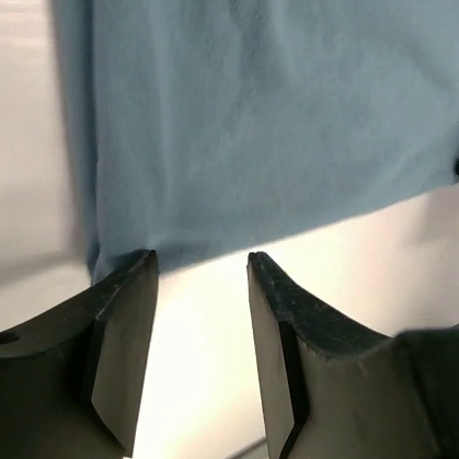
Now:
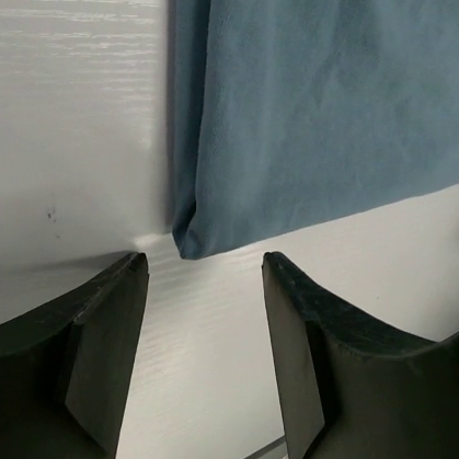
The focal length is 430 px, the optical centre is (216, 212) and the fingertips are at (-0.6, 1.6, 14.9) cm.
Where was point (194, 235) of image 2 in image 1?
[102, 269]
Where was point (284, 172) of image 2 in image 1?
[199, 203]
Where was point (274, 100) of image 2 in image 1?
[179, 135]
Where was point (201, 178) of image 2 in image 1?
[102, 214]
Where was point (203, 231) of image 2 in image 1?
[112, 263]
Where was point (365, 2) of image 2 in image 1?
[270, 36]
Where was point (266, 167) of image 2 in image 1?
[175, 200]
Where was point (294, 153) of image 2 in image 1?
[208, 185]
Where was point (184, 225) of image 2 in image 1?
[94, 258]
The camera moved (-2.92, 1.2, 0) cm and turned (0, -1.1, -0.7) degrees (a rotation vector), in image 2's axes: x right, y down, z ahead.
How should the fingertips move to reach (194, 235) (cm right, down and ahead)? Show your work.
In image 1: (102, 269)
Lens distortion: small
With the camera's turn undone = (102, 269) rotated by (0, 1.1, 0.7) degrees = (110, 267)
Disparity in x = 110 − 194 = -84 px
Pixels from centre = 110 − 216 = -106 px
Depth = (focal length × move right − pixels from centre × move ahead) ÷ disparity = (430 × (-2.92) − (-106) × 0) ÷ (-84) = (-1255.6 − 0) ÷ (-84) = -1255.6 ÷ (-84) = 14.9 cm
Right of the camera = (x − centre x) × depth ÷ focal length = (194 − 216) × 14.9 ÷ 430 = -0.8 cm
Down from the camera = (y − centre y) × depth ÷ focal length = (235 − 212) × 14.9 ÷ 430 = 0.8 cm
Offset = (right, down, depth) − fingertips = (-0.8, 0.8, 14.9) − (-0.6, 1.6, 14.9) = (-0.2, -0.8, 0.0) cm
Between the fingers? maybe
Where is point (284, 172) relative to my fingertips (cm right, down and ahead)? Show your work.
In image 1: (199, 203)
Lens distortion: small
With the camera's turn undone = (199, 203) rotated by (0, 1.1, 0.7) degrees = (207, 203)
Disparity in x = 207 − 284 = -77 px
Pixels from centre = 207 − 216 = -9 px
Depth = (focal length × move right − pixels from centre × move ahead) ÷ disparity = (430 × (-2.92) − (-9) × 0) ÷ (-77) = (-1255.6 − 0) ÷ (-77) = -1255.6 ÷ (-77) = 16.3 cm
Right of the camera = (x − centre x) × depth ÷ focal length = (284 − 216) × 16.3 ÷ 430 = 2.6 cm
Down from the camera = (y − centre y) × depth ÷ focal length = (172 − 212) × 16.3 ÷ 430 = -1.5 cm
Offset = (right, down, depth) − fingertips = (2.6, -1.5, 16.3) − (-0.6, 1.6, 14.9) = (3.2, -3.1, 1.4) cm
Between the fingers? no
